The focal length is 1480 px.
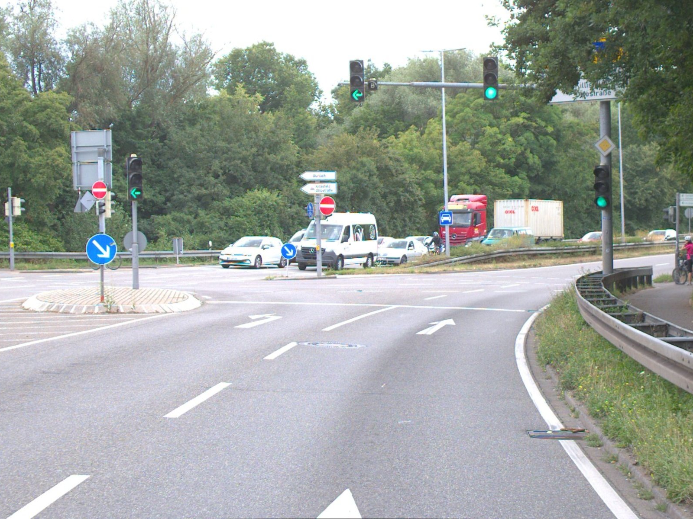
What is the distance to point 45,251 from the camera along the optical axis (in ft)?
251

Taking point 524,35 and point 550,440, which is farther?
point 524,35

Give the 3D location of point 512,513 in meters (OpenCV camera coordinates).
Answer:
(0.94, 1.44, 8.44)

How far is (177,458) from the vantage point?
10.1m

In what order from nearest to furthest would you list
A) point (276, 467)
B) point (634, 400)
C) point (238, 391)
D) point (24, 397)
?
point (276, 467) → point (634, 400) → point (24, 397) → point (238, 391)

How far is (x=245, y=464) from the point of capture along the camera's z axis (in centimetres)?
1008

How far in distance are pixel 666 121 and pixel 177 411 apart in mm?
28838

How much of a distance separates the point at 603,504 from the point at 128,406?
5599 mm

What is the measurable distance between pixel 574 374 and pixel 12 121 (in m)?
65.4

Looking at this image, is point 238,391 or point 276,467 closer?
point 276,467

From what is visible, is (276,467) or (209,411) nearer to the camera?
(276,467)

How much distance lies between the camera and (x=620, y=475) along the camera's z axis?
10078 mm

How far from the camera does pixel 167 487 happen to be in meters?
8.87

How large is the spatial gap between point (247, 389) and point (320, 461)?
194 inches

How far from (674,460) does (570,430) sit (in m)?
3.02

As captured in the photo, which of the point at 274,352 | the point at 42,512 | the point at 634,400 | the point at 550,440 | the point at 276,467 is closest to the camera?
the point at 42,512

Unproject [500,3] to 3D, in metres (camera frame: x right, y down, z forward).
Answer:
(3.32, -5.49, 31.95)

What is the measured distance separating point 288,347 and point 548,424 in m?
8.56

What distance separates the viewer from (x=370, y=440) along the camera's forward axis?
37.3 feet

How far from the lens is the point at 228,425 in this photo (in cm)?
1202

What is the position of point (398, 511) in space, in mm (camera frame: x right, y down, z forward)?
(288, 1400, 8296)

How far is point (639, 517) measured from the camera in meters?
8.36

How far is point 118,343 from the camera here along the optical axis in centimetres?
2137
